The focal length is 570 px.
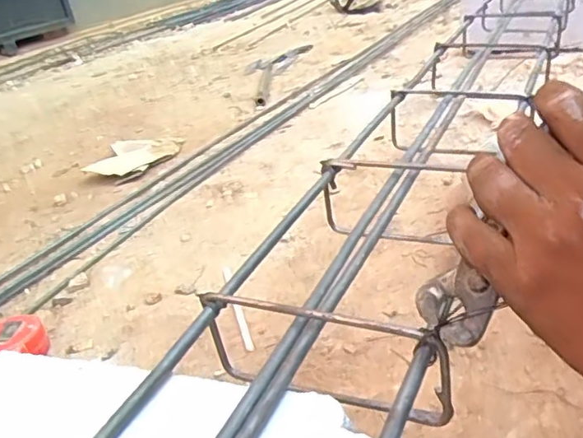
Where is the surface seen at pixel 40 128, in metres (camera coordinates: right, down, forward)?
(-0.744, -0.267, 1.721)

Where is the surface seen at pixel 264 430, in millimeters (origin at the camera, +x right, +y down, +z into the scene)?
(-12, 94, 257)

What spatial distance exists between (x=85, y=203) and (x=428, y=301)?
3.153 ft

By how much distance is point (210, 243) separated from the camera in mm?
875

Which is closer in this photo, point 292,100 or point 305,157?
point 305,157

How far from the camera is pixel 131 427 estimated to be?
0.27m

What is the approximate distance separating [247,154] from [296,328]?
911 millimetres

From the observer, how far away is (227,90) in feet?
5.96

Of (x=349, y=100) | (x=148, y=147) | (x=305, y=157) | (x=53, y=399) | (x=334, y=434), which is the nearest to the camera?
(x=334, y=434)

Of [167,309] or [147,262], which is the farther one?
[147,262]

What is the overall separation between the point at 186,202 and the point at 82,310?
12.29 inches

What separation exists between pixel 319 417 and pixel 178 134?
3.901 ft

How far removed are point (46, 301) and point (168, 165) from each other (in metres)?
0.46

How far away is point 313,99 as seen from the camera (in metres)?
1.48

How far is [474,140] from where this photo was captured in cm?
109.9

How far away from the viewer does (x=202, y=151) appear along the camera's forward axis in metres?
1.23

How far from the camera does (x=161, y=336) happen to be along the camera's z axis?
2.189 ft

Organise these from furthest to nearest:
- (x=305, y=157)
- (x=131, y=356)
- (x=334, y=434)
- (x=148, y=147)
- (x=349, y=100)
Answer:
(x=349, y=100), (x=148, y=147), (x=305, y=157), (x=131, y=356), (x=334, y=434)

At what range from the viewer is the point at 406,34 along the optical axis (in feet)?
6.91

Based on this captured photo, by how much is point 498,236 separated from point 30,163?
1350mm

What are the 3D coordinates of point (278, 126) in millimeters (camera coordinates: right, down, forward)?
(-30, -214, 1329)

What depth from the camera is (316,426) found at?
0.26 m

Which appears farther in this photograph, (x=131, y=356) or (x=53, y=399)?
(x=131, y=356)
